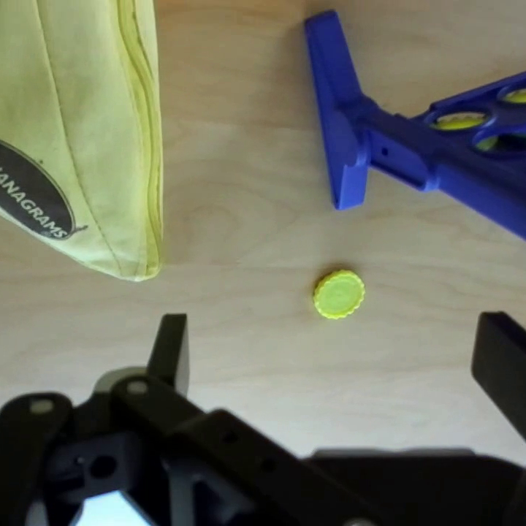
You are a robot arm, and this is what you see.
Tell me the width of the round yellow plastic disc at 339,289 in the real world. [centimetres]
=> 3.2
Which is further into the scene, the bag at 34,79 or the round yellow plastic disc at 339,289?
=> round yellow plastic disc
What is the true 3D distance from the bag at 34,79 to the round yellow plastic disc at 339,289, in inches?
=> 8.1
